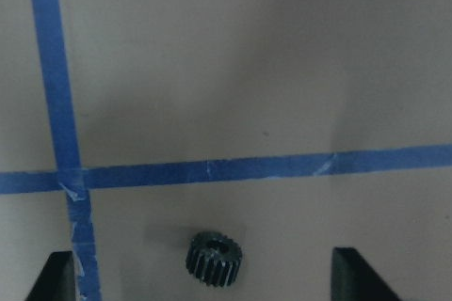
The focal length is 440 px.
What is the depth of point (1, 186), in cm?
18.3
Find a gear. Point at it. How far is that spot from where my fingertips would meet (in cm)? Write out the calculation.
Where the fingertips would meet: at (200, 260), depth ≈ 16.0 cm
Gear: at (215, 255), depth ≈ 17.9 cm
Forward = object depth − fingertip depth = 17.9 − 16.0 = 1.9 cm
Right of the fingertips ≈ 0.8 cm
Down from the fingertips ≈ 0.5 cm
Distance = √(forward² + right² + down²) = √(1.9² + 0.8² + 0.5²) = 2.1 cm
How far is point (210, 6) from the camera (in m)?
0.16
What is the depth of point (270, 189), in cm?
18.3
